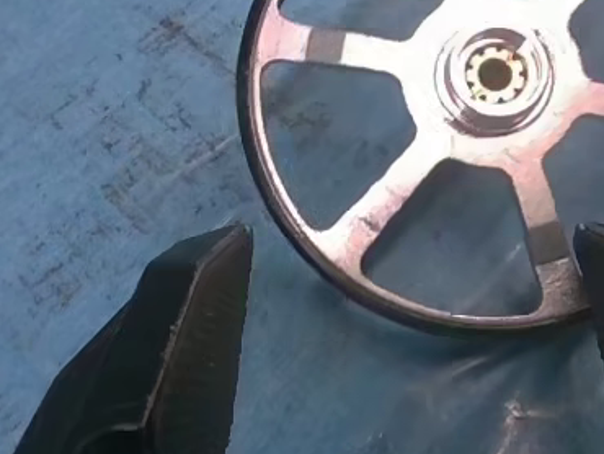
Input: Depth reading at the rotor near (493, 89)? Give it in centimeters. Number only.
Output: 10.3
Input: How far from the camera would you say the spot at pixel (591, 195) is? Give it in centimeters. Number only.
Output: 11.9
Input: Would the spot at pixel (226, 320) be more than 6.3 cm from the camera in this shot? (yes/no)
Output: Yes.
